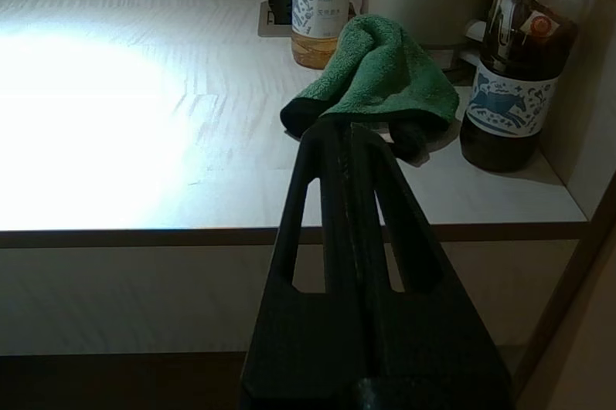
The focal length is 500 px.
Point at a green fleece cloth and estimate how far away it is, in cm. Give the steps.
Location: (382, 84)
Edges: (326, 65), (427, 141)
Size in pixels = √((427 - 326)² + (141 - 65)²) = 126 px
Real size ≈ 11.0 cm
Depth = focal length · real size / size in pixels = 500 · 11.0 / 126 = 43.7 cm
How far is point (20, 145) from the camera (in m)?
0.45
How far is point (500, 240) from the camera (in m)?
0.40
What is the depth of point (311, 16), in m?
0.54
